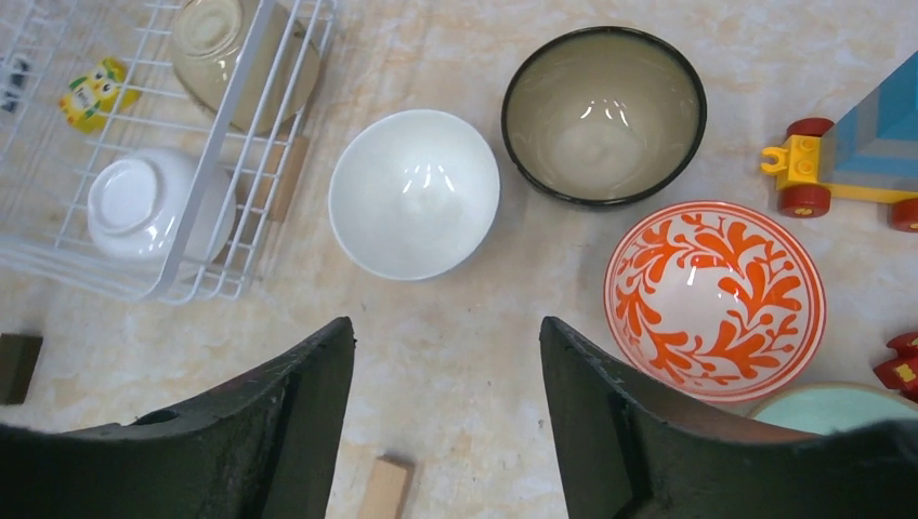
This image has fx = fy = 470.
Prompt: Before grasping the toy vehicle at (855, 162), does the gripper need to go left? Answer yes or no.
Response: no

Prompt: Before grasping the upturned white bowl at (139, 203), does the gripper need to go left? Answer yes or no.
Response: yes

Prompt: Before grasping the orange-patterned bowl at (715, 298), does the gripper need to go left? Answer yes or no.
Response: no

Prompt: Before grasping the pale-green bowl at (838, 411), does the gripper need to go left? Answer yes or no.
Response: no

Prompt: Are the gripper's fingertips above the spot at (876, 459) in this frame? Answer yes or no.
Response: Yes.

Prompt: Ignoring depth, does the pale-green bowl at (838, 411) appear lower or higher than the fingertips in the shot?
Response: The pale-green bowl at (838, 411) is lower in the shot.

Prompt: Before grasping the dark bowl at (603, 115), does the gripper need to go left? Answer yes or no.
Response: no

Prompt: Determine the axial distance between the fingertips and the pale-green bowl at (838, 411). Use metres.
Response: About 0.015 metres along the axis.

